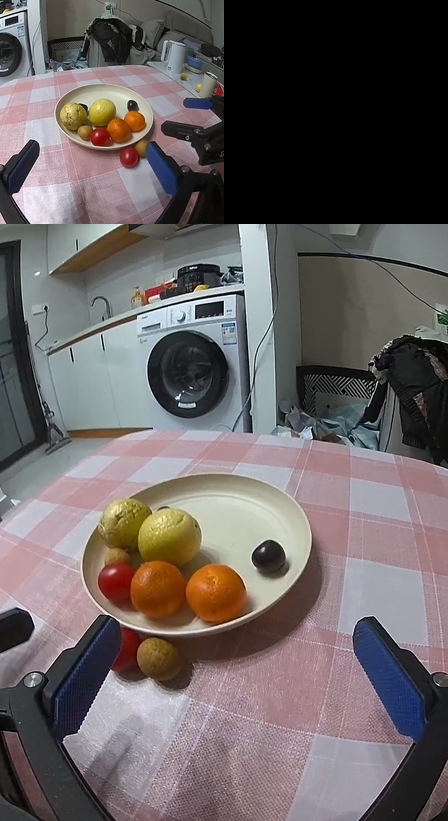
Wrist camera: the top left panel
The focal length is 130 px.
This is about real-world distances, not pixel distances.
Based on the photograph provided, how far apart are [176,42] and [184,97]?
593mm

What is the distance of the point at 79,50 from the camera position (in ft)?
5.220

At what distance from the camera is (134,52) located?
111.2 centimetres

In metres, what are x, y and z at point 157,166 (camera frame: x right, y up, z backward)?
(0.038, -0.043, -0.092)

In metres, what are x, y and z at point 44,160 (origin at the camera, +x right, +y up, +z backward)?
(-0.105, -0.080, -0.171)

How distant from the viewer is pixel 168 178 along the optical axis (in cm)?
7.3

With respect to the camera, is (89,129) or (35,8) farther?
(35,8)

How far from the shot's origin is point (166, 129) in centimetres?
14.7

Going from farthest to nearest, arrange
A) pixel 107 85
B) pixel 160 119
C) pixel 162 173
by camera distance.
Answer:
1. pixel 107 85
2. pixel 160 119
3. pixel 162 173

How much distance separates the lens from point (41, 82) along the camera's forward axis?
1.209 feet

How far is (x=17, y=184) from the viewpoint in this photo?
0.058 metres

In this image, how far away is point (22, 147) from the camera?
0.591 ft

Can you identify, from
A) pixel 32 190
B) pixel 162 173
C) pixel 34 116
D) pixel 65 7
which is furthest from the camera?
pixel 65 7

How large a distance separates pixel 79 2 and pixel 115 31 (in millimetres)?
903

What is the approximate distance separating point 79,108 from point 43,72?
122.5 centimetres

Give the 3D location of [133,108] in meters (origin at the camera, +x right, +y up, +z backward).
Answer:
(0.046, 0.007, -0.277)

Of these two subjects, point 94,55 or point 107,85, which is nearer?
point 107,85

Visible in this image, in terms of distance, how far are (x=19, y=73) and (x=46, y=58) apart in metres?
0.340

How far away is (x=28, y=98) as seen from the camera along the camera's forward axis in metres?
0.292

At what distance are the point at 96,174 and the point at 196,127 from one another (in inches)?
5.71

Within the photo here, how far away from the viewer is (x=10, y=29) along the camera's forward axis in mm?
702

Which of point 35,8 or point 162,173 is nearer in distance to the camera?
point 162,173

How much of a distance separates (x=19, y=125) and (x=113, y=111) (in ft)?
0.653
